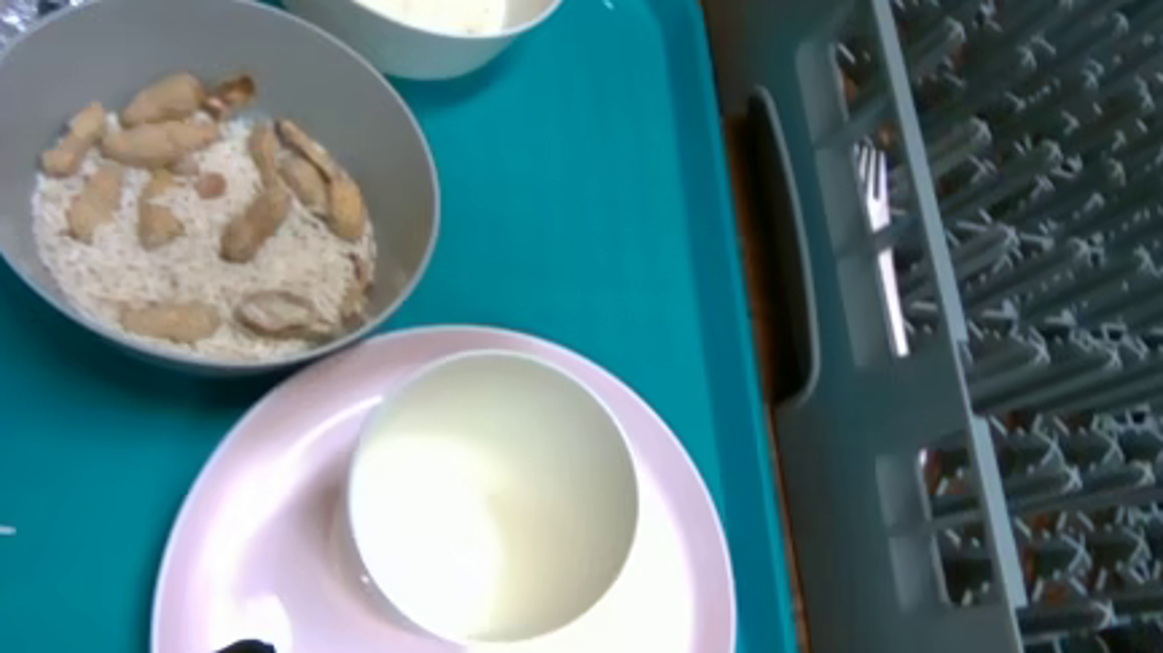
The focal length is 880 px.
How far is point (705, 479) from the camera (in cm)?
36.1
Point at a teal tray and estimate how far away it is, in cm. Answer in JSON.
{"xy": [586, 253], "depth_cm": 36.3}
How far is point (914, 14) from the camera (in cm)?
52.7
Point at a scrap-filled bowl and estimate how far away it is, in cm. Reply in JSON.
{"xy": [229, 270], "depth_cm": 27.4}
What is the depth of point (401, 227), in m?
0.291
